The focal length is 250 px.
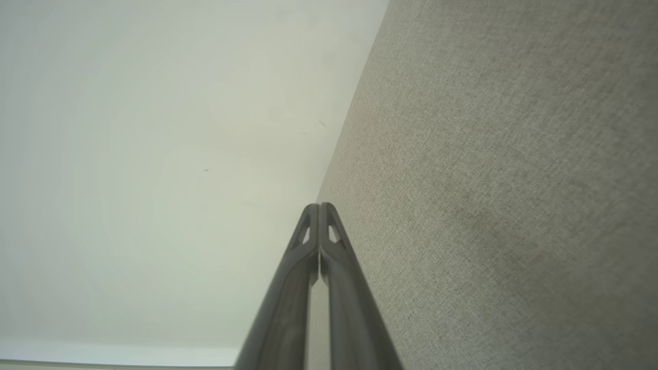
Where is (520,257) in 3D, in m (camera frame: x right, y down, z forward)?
(0.099, 0.028, 0.129)

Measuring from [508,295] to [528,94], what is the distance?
11.2cm

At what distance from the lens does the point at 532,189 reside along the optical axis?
0.420ft

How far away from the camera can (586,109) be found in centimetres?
11.0

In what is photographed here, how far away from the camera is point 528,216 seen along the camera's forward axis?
0.128 metres

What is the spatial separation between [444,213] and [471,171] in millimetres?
34

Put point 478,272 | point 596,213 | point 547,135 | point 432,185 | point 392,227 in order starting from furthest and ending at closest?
point 392,227, point 432,185, point 478,272, point 547,135, point 596,213

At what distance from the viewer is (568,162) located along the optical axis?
11.4 centimetres

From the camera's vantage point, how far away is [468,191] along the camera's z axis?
0.539 ft

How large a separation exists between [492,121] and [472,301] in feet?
0.371

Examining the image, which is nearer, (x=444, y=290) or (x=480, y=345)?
(x=480, y=345)

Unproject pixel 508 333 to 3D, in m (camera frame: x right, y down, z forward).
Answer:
(0.094, 0.068, 0.128)

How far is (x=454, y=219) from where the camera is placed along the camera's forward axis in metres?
0.171

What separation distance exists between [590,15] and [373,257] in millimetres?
222

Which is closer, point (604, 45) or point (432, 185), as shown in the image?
point (604, 45)

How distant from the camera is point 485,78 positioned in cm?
16.5

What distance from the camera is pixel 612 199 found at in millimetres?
98

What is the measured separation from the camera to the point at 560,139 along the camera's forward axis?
0.391 ft

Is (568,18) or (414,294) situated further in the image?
(414,294)

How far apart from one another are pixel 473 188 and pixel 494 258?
0.046 meters

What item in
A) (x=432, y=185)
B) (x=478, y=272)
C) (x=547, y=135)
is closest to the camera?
(x=547, y=135)

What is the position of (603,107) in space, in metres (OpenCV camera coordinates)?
(0.121, -0.043, 0.104)

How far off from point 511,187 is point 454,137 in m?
0.059
